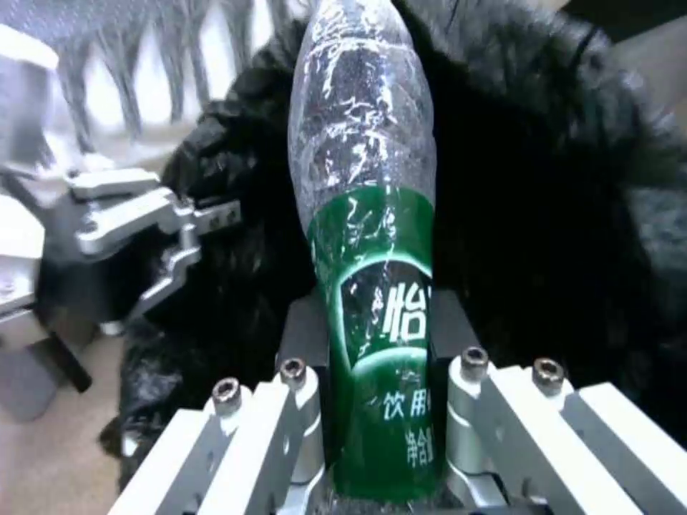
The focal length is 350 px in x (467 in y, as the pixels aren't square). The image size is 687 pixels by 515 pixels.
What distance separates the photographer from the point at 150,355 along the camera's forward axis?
0.197 metres

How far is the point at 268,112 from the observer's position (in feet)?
0.667

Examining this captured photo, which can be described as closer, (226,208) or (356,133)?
(356,133)

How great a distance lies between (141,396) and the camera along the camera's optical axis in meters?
0.192

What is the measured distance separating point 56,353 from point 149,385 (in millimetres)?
622

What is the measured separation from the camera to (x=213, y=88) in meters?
0.427

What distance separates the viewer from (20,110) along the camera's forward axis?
0.512ft

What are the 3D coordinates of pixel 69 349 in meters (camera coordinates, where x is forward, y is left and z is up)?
(0.678, 0.531, -0.139)

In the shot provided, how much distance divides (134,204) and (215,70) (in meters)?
0.291

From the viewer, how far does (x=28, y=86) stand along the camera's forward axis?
6.12 inches

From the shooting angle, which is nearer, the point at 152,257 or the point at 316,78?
the point at 316,78

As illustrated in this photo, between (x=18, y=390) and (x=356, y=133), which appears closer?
(x=356, y=133)

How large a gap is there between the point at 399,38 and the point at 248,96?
0.366ft

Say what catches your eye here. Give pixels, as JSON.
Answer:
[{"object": "black liner", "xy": [544, 179]}, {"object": "bottle", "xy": [365, 215]}]

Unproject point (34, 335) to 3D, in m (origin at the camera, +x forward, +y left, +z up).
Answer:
(0.165, 0.145, -0.029)

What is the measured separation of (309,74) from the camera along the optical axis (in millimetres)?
118

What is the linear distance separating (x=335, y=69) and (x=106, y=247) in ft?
0.405

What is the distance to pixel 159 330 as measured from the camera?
0.657ft
